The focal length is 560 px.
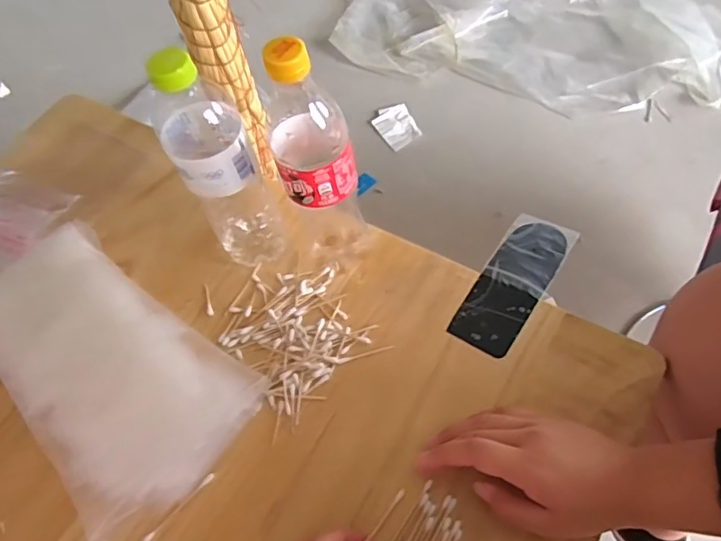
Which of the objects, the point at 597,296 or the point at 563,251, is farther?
the point at 597,296

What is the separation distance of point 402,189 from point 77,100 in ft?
2.27

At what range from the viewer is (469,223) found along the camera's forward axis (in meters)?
1.19

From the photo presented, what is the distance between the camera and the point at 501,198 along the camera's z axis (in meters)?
1.20

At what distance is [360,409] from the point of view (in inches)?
19.35

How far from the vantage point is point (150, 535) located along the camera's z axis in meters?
0.46

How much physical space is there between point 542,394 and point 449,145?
891 millimetres

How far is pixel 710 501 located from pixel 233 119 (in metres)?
0.43

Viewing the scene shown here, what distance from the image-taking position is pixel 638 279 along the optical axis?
1083mm

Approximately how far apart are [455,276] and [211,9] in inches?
11.90

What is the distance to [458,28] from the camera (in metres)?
1.39

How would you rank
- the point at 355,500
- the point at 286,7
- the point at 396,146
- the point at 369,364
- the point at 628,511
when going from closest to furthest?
the point at 628,511 < the point at 355,500 < the point at 369,364 < the point at 396,146 < the point at 286,7

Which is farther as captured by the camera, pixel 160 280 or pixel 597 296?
pixel 597 296

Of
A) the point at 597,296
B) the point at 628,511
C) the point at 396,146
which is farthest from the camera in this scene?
the point at 396,146

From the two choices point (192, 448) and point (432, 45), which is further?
point (432, 45)

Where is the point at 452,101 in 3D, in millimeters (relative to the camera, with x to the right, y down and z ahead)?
(220, -390, 1319)

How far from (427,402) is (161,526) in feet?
0.80

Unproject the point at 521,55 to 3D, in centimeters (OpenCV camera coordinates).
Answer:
(39.1, -51.0, 134.5)

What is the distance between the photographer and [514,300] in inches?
20.66

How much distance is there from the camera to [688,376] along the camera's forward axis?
0.46 meters

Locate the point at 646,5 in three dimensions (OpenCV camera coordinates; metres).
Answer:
(0.687, -0.629, 1.327)

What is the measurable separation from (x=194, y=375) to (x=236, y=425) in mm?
57

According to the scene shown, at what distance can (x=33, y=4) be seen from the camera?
5.400 ft
